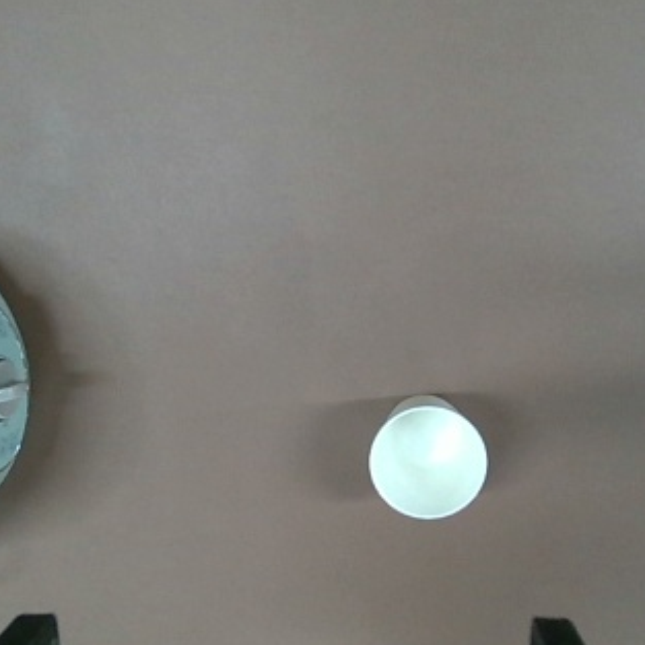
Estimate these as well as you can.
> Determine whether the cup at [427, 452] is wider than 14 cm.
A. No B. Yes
A. No
